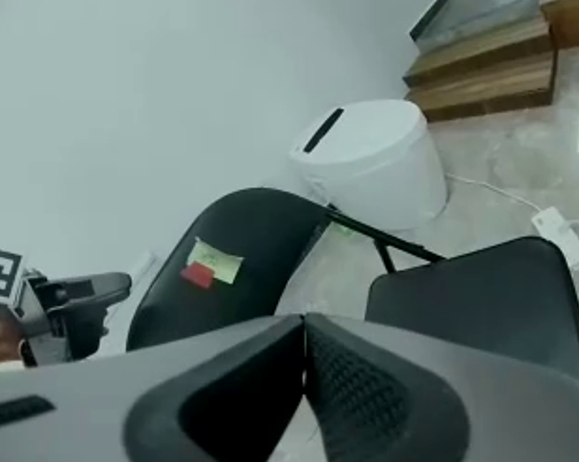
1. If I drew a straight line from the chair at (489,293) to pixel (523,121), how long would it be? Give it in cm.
around 114.8 cm
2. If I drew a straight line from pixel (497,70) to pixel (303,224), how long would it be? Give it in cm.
around 159.7 cm
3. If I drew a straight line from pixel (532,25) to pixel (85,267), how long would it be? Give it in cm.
around 263.0 cm
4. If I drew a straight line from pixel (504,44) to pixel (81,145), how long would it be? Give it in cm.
around 224.7 cm
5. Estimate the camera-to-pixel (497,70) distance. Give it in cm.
around 121.5 cm
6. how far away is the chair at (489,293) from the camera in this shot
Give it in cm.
around 43.4 cm
